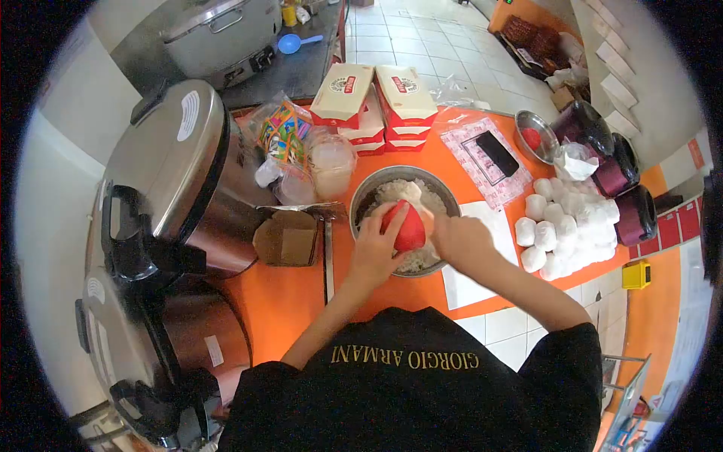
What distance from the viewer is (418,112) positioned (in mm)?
457

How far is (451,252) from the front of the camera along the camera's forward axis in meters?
0.31

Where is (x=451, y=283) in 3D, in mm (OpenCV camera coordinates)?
(223, 147, 567)

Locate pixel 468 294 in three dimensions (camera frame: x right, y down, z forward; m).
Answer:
(0.271, 0.176, 0.552)

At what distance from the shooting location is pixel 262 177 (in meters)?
0.43

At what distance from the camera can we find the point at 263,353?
0.63 m

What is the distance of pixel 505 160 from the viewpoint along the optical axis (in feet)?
2.16

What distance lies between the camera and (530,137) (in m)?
0.66

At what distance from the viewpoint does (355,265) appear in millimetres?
360

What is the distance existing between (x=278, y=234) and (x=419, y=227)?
36.1cm

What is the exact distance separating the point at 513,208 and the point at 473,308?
32.6 cm

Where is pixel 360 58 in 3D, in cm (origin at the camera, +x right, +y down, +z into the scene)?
(-6.9, -183.3, 201.9)

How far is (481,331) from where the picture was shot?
1.33m

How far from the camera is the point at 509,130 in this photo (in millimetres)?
688
